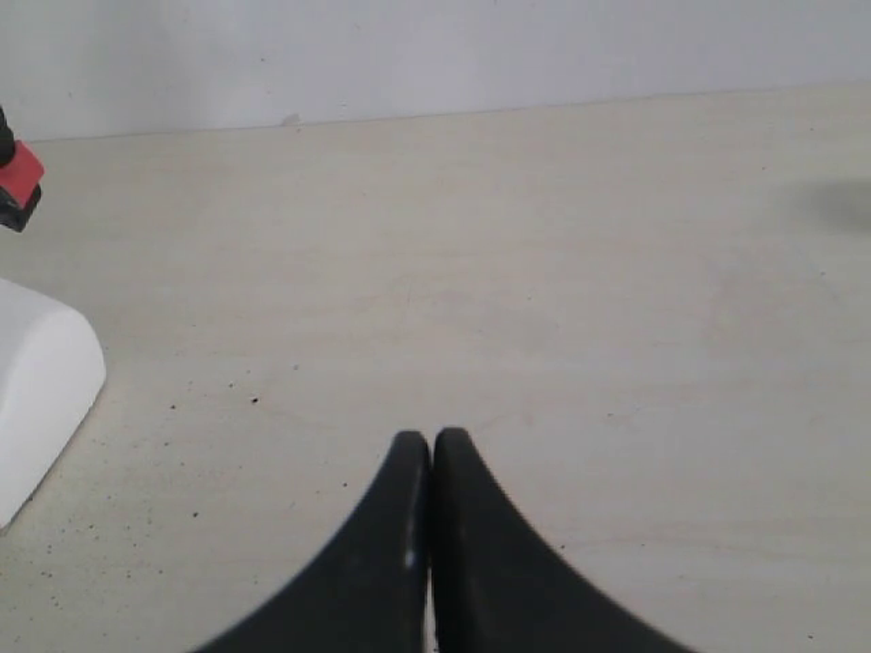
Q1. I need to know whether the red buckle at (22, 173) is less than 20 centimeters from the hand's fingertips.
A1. no

